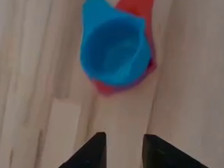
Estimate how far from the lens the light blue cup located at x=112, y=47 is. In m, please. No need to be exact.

Approximately 0.27 m.

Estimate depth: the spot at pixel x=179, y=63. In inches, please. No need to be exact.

Approximately 12 in.

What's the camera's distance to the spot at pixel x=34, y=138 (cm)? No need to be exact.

Approximately 34 cm.

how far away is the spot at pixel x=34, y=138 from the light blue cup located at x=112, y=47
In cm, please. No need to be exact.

Approximately 18 cm.

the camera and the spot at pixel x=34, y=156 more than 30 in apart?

No.

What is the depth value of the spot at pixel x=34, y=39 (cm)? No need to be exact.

Approximately 35 cm.

